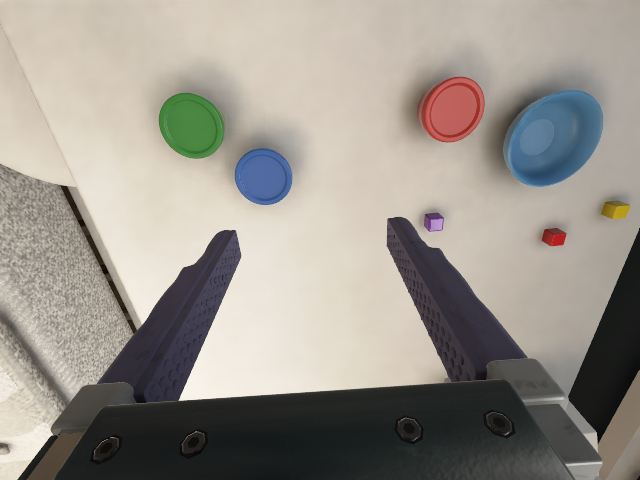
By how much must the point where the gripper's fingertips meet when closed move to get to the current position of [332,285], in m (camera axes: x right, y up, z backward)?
(0.021, -0.064, -0.255)

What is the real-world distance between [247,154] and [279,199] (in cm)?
5.5

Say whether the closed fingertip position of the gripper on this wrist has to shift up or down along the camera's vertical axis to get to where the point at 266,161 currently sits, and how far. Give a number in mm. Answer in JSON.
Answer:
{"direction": "up", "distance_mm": 77}

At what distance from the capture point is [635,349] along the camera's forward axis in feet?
2.59

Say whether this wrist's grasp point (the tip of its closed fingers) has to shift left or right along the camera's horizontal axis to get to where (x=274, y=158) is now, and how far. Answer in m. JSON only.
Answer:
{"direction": "left", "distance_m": 0.041}

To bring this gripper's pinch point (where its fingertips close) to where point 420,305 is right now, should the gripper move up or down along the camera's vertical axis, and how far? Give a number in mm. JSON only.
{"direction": "down", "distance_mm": 26}

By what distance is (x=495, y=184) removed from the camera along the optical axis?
369 millimetres

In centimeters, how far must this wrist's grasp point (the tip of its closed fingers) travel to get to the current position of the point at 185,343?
8.7

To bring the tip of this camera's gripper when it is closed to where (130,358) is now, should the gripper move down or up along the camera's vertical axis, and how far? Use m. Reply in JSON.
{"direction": "down", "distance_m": 0.034}

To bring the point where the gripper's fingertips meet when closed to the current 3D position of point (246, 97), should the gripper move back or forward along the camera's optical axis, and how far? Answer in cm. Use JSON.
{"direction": "forward", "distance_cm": 14.3}

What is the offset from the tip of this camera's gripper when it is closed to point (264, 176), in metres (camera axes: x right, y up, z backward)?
(-0.053, 0.064, -0.145)

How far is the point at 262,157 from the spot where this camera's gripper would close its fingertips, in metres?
0.17

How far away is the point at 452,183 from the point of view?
14.38 inches

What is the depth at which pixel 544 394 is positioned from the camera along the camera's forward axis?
65 millimetres

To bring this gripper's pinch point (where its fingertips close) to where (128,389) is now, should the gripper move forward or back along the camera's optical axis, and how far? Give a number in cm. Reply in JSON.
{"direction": "back", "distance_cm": 9.4}

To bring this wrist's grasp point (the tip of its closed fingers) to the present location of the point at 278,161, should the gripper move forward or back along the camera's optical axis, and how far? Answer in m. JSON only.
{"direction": "forward", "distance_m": 0.137}

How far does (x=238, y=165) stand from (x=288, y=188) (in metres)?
0.05

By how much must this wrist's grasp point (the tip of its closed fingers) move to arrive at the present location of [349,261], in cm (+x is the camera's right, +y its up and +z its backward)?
(4.3, -3.0, -23.9)

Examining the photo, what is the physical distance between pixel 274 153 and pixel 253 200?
5.4 centimetres

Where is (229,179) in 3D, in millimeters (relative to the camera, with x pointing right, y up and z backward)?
(-103, 69, -349)
